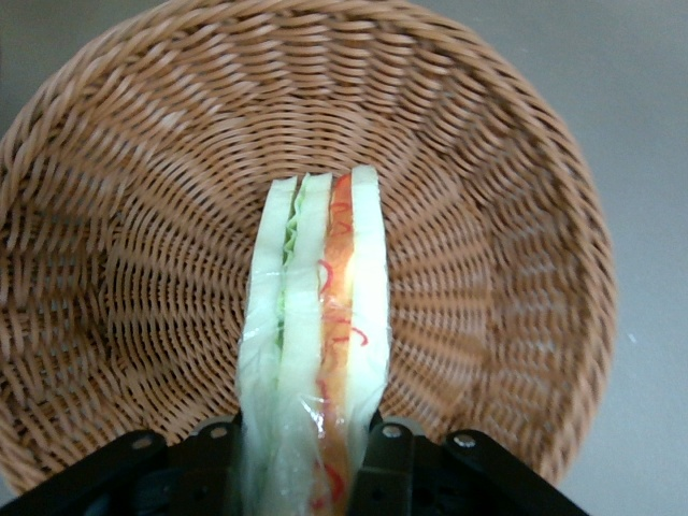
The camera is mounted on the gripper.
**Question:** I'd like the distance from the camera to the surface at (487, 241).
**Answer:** 23.2 cm

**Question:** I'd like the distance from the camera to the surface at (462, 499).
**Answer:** 10.2 cm

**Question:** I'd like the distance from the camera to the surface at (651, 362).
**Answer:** 25.8 cm

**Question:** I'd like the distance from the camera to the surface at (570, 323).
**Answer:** 19.9 cm

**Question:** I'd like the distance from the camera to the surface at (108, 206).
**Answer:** 21.8 cm

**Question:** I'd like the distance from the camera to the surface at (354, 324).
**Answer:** 13.5 cm

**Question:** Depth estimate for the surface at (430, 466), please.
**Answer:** 10.8 cm

